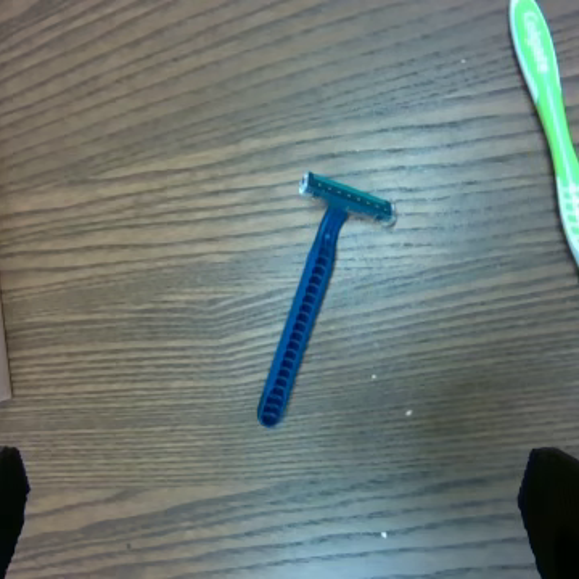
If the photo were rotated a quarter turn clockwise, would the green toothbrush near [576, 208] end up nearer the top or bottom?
Bottom.
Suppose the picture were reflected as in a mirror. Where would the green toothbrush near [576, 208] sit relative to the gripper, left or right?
Left.
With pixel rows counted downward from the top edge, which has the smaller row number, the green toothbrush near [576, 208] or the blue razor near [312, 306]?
The green toothbrush.
